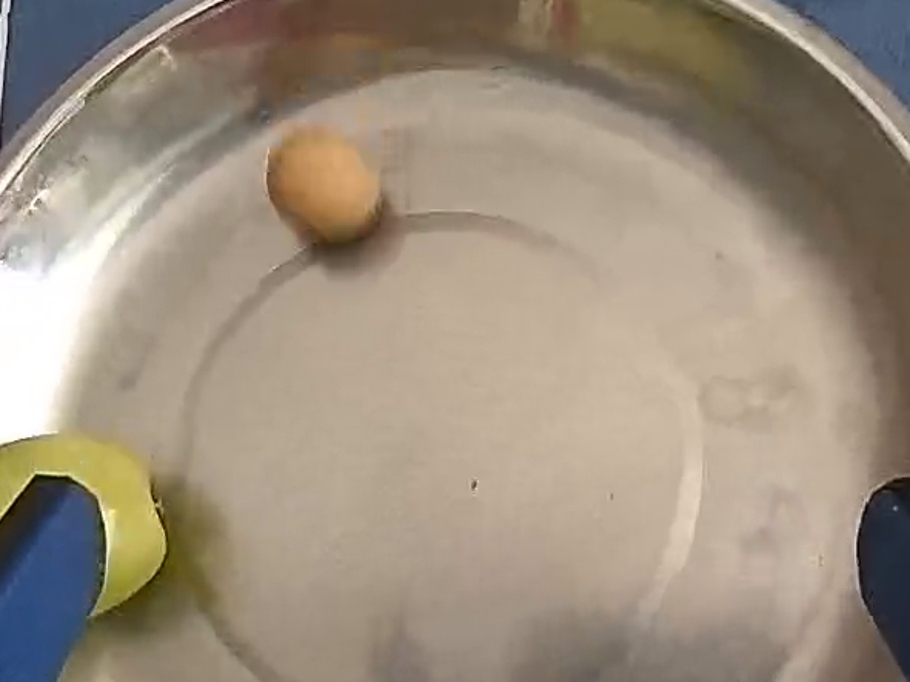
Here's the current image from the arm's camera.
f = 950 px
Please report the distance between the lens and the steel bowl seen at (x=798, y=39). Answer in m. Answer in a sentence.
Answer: From the lens, the steel bowl seen at (x=798, y=39) is about 0.180 meters away.
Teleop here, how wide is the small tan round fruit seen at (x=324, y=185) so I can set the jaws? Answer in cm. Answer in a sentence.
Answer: The small tan round fruit seen at (x=324, y=185) has a width of 2.9 centimeters.
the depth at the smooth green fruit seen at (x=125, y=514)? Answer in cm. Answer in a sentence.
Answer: From the lens, the smooth green fruit seen at (x=125, y=514) is about 16.2 centimeters away.
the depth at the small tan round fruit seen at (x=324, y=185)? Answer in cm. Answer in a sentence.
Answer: The camera is separated from the small tan round fruit seen at (x=324, y=185) by 19.7 centimeters.
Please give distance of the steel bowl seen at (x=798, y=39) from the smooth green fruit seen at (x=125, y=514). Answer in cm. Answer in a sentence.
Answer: The segment joining the steel bowl seen at (x=798, y=39) and the smooth green fruit seen at (x=125, y=514) has a length of 16.0 centimeters.
